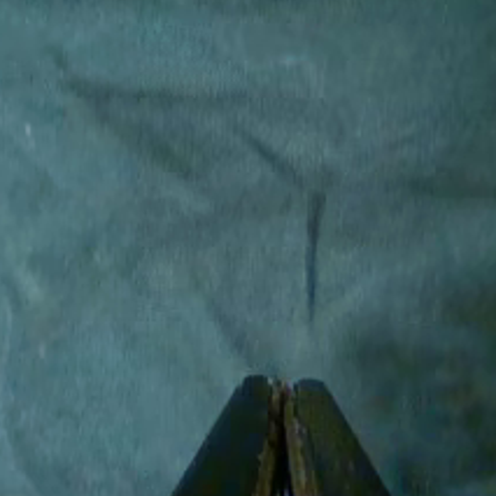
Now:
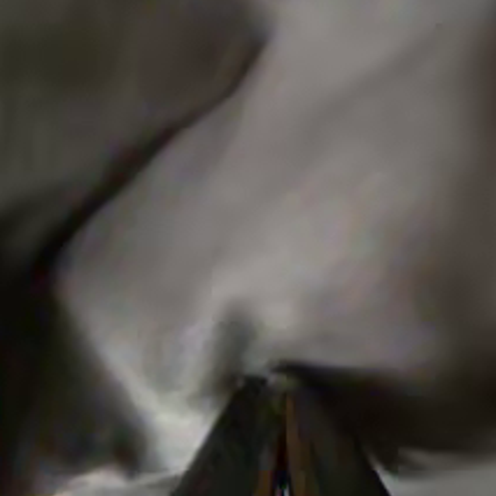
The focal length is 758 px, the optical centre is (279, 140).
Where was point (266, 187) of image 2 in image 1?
out of view
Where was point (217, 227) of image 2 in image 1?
out of view
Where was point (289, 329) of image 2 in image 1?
out of view
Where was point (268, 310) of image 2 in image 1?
out of view
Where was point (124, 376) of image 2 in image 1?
out of view
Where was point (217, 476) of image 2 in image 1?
on the gripper
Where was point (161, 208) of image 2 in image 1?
out of view
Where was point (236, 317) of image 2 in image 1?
out of view
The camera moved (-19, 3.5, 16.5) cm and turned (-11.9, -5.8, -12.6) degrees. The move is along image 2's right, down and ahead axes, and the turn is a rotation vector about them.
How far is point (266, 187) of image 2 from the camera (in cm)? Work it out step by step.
In image 1: out of view, so can't triangulate
Depth ≈ 12.2 cm
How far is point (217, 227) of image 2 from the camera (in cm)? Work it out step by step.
In image 1: out of view, so can't triangulate
Depth ≈ 12.5 cm
